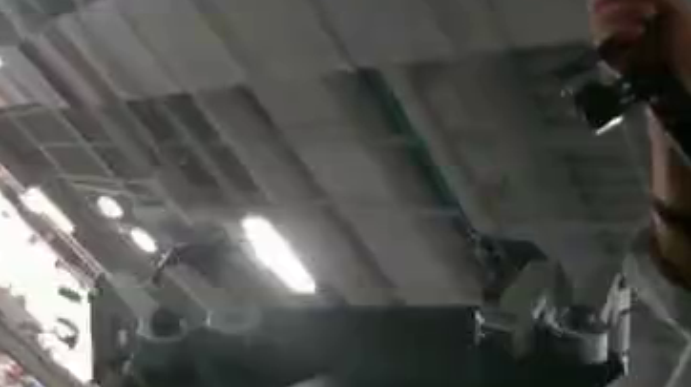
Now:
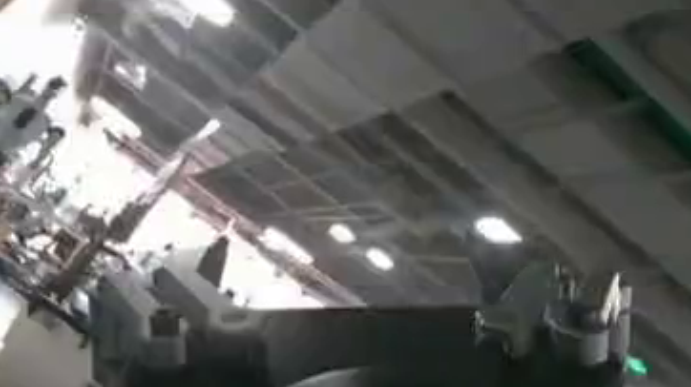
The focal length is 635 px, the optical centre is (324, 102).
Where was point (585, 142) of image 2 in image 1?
[356, 164]
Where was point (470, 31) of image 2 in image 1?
[275, 33]
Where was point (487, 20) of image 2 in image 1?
[293, 26]
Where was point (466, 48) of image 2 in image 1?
[268, 48]
